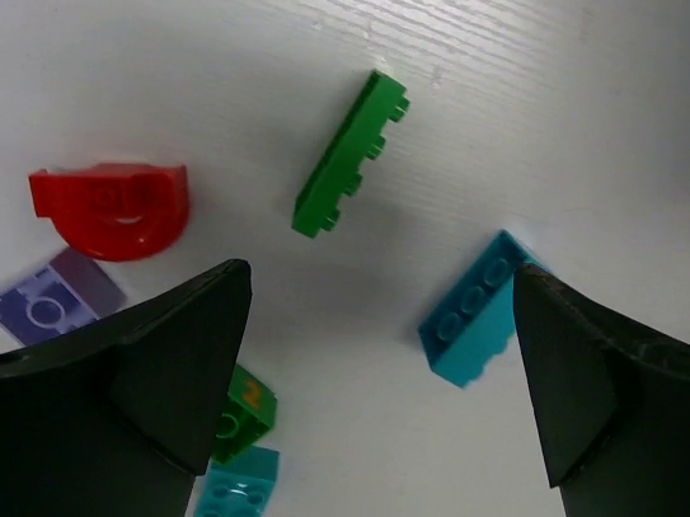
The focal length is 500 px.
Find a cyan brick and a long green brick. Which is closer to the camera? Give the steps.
Cyan brick: pixel (473, 320), depth ≈ 20.5 cm
Long green brick: pixel (350, 155), depth ≈ 17.5 cm
Compare the depths: 17.5 < 20.5
Answer: long green brick
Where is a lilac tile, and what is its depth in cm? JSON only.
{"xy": [57, 295], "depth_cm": 18.6}
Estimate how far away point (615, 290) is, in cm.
24.6
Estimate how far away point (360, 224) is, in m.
0.216
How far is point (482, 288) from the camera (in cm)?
21.7
